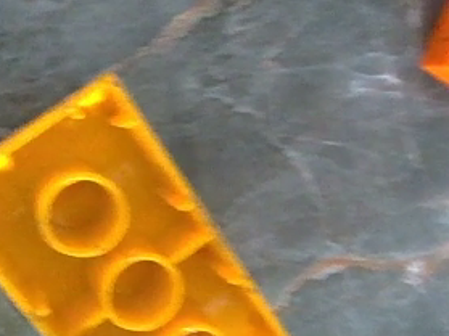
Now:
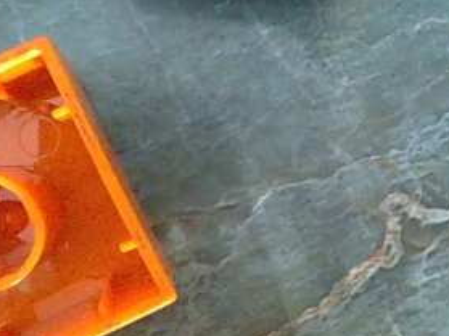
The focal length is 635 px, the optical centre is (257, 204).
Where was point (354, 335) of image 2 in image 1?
[182, 70]
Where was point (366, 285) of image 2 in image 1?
[190, 30]
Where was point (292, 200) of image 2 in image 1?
out of view
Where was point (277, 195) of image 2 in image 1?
out of view
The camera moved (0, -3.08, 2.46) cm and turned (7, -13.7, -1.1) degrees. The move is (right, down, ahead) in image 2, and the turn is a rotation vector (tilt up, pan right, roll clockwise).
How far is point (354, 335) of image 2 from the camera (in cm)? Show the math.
Match in image 1: (182, 70)
Lens distortion: small
With the camera's turn undone = (182, 70) rotated by (-7, 13.7, 1.1) degrees = (337, 150)
Shift in y = 150 - 335 = -185 px
Pixels from centre = 150 - 204 = -54 px
Depth = (focal length · move down - pixels from centre · move ahead) / shift = (635 · (-3.08) - (-54) · 2.46) / (-185) = (-1955.8 - (-132.84)) / (-185) = -1822.96 / (-185) = 9.9 cm
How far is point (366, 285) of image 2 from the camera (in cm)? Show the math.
Match in image 1: (190, 30)
Lens distortion: small
With the camera's turn undone = (190, 30) rotated by (-7, 13.7, 1.1) degrees = (345, 111)
Shift in y = 111 - 285 = -174 px
Pixels from centre = 111 - 204 = -93 px
Depth = (focal length · move down - pixels from centre · move ahead) / shift = (635 · (-3.08) - (-93) · 2.46) / (-174) = (-1955.8 - (-228.78)) / (-174) = -1727.02 / (-174) = 9.9 cm
